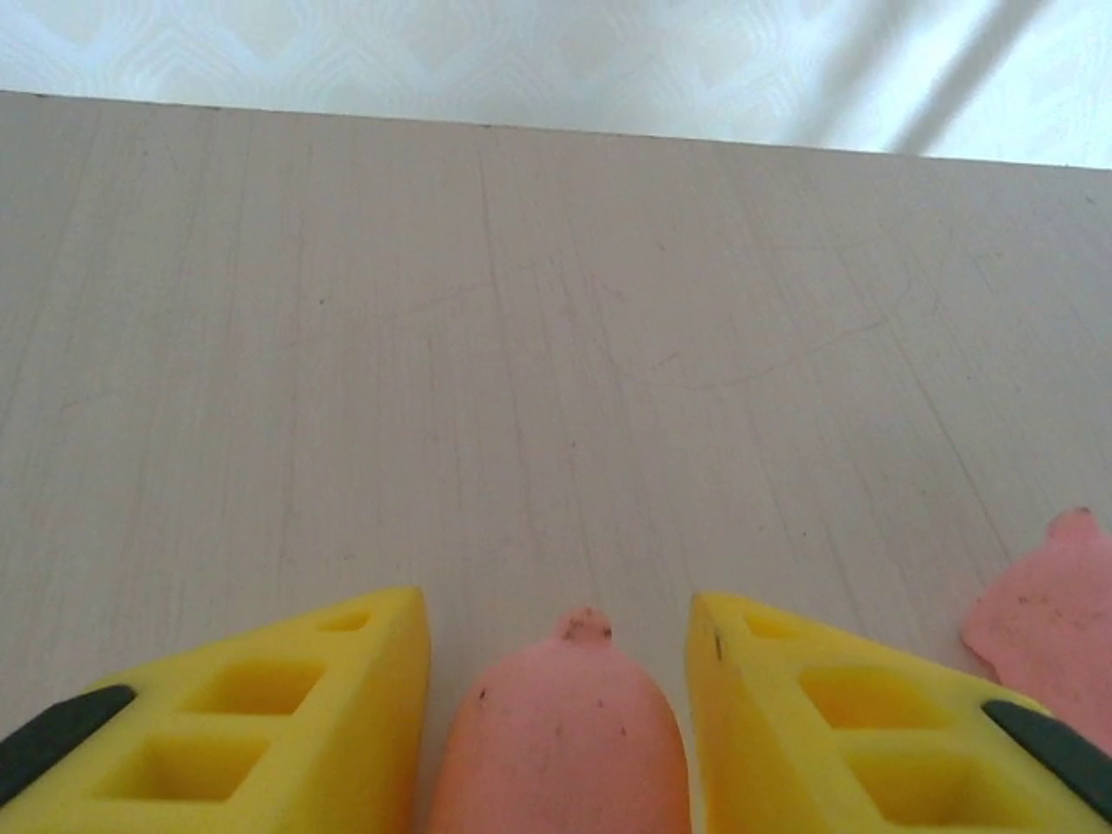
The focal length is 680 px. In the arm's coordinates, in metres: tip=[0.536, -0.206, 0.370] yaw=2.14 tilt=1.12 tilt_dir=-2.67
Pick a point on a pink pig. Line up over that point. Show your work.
Pink pig: pixel (1039, 626)
Going straight down, the gripper lands at: (550, 640)
Offset right in the image ≈ 0.069 m
Offset up in the image ≈ 0.002 m
Image right, in the arm's axes = (cos(yaw), sin(yaw)) = (cos(2.14), sin(2.14)) = (-0.539, 0.842)
Image up, in the arm's axes = (-sin(yaw), cos(yaw)) = (-0.842, -0.539)
Move = offset right × image right + offset up × image up = 0.069 × (-0.539, 0.842) + 0.002 × (-0.842, -0.539) = (-0.039, 0.057) m
Target = tip + move = (0.536, -0.206) + (-0.039, 0.057) = (0.497, -0.149) m
Distance to move = √((-0.039)² + 0.057²) = 0.069 m
Already lined up (within 0.02 m)? 0.069 ≥ 0.02, so no
